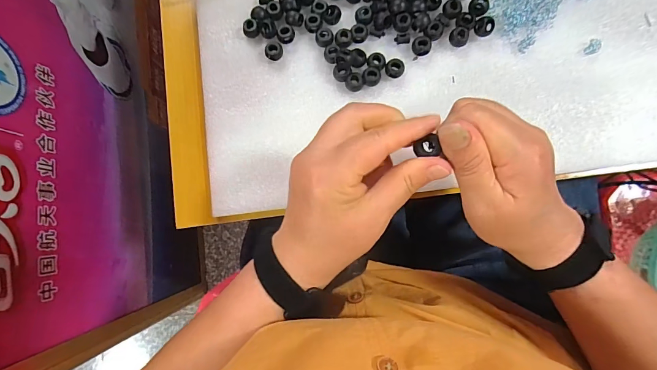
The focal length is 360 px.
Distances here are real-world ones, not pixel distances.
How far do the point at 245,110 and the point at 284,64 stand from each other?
0.199ft

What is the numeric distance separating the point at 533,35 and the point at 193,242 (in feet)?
2.305

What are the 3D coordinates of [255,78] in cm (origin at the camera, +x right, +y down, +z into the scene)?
(-7.4, -10.7, 35.7)

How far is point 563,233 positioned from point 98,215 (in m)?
0.525

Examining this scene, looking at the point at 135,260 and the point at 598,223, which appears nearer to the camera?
the point at 598,223

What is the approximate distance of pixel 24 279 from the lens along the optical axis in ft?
1.172

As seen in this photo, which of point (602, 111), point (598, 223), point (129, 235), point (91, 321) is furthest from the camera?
point (129, 235)

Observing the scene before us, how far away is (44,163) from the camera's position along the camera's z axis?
1.310 ft

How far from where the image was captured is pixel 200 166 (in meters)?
0.362

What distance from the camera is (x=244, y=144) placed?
348 millimetres

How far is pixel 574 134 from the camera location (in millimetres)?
340

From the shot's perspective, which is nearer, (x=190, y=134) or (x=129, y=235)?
(x=190, y=134)

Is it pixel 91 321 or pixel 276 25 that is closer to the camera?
pixel 276 25

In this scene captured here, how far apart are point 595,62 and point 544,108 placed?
6.2 centimetres

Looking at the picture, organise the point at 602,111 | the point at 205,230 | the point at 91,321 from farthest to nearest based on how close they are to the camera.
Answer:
1. the point at 205,230
2. the point at 91,321
3. the point at 602,111

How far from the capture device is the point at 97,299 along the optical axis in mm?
458

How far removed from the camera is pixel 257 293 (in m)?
0.267

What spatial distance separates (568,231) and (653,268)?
29.2 centimetres

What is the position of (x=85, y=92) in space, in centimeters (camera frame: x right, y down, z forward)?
(-34.0, -12.9, 48.2)

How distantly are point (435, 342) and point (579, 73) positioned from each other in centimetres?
28.6

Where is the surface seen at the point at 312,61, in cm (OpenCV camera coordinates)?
(-1.7, -12.3, 35.7)

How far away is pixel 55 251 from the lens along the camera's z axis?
40.1cm

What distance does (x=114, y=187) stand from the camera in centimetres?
52.0
